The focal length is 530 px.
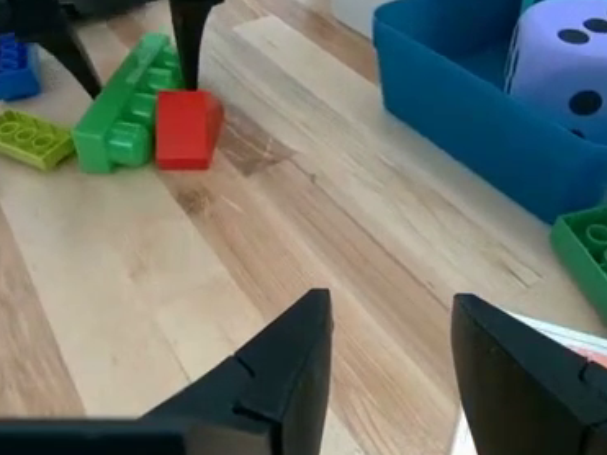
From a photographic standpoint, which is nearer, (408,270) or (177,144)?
(408,270)

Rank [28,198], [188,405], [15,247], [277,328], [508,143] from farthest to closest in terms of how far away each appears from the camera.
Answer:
1. [28,198]
2. [15,247]
3. [508,143]
4. [277,328]
5. [188,405]

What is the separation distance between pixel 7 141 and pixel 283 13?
0.858 feet

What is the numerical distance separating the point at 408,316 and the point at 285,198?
0.108 meters

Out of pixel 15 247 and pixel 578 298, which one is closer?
pixel 578 298

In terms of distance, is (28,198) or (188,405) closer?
(188,405)

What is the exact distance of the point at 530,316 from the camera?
0.257m

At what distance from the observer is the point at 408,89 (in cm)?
34.1

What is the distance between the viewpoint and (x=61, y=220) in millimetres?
323

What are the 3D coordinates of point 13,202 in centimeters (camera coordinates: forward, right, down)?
(33.6, -17.6, -1.6)

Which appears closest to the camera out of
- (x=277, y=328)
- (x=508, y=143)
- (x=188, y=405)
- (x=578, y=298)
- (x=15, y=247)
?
(x=188, y=405)

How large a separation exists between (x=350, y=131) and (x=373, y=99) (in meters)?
0.043

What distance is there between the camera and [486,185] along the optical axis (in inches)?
12.67

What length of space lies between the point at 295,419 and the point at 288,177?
276mm

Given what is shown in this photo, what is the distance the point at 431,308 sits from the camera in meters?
0.265

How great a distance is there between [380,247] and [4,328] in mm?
195

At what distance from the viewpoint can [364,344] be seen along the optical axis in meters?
0.253

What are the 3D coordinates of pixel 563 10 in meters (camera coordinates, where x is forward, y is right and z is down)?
(0.298, 0.152, -0.127)

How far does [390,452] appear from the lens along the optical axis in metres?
0.218

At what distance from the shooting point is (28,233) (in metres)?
0.317

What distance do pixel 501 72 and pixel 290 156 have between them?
0.186 metres

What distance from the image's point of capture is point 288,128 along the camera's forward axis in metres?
0.374

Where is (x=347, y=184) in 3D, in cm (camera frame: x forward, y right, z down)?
(33.0, 2.8, -2.7)
